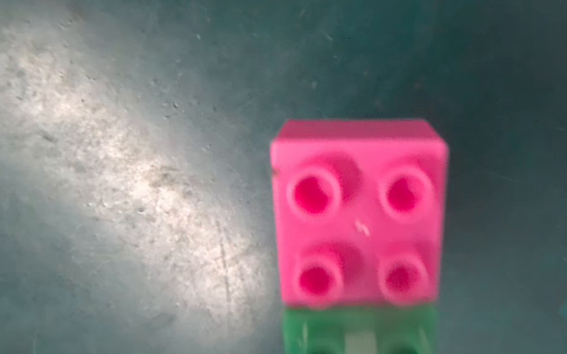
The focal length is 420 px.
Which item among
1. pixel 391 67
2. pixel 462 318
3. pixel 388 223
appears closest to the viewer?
pixel 388 223

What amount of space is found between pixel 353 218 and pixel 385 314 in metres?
0.021

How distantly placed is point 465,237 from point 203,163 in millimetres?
121

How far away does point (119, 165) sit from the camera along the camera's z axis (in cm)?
19.0

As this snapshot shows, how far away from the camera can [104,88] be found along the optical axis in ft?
0.597

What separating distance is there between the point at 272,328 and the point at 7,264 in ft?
0.386

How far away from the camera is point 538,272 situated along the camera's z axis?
7.20 inches

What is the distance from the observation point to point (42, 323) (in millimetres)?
214

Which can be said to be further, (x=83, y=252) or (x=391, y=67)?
(x=83, y=252)

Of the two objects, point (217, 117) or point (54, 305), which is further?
point (54, 305)

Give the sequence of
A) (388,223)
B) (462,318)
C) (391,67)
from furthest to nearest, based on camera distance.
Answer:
(462,318)
(391,67)
(388,223)

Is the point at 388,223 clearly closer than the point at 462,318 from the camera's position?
Yes

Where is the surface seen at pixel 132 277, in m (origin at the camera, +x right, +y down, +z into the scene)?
(-0.065, 0.043, 0.203)

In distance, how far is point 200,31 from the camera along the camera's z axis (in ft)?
0.565

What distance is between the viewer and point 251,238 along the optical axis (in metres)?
0.193

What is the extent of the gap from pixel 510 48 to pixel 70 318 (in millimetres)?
225

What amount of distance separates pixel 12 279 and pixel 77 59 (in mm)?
98

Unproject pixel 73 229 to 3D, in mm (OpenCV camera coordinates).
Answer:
(-87, 22, 200)

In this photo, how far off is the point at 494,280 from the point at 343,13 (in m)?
0.134

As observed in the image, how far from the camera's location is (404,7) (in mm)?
161

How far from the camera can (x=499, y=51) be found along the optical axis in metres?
0.160

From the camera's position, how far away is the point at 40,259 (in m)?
0.205

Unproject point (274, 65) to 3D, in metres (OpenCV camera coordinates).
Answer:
(-0.001, -0.041, 0.172)
